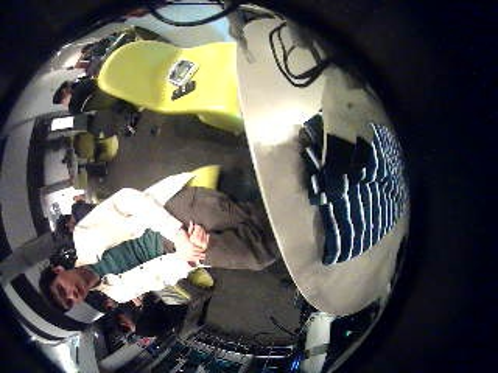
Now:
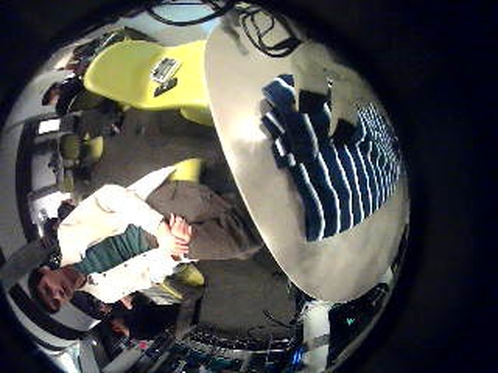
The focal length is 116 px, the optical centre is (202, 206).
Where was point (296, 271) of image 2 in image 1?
[309, 288]
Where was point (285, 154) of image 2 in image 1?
[319, 192]
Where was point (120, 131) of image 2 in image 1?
[135, 131]
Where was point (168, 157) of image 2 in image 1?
[185, 160]
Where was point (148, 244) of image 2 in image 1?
[165, 249]
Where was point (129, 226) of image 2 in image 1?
[147, 230]
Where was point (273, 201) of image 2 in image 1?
[298, 229]
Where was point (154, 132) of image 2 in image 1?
[170, 134]
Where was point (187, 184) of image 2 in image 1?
[206, 192]
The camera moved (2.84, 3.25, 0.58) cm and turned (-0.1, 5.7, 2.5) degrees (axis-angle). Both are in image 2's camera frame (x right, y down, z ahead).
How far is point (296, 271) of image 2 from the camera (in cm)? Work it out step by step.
Match in image 1: (309, 288)
Lens distortion: too large to triangulate
Depth: about 14.7 cm
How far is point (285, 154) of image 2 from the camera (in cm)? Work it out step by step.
Match in image 1: (319, 192)
Lens distortion: too large to triangulate
Depth: about 9.7 cm
